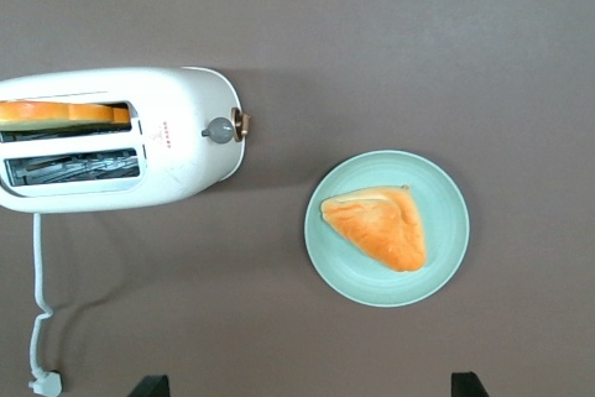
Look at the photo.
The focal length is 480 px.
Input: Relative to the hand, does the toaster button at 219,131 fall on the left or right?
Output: left
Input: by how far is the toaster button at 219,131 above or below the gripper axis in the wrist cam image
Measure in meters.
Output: up by 0.08 m
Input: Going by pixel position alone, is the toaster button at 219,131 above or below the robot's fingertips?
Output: above
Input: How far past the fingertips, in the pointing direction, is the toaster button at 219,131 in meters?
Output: ~0.30 m
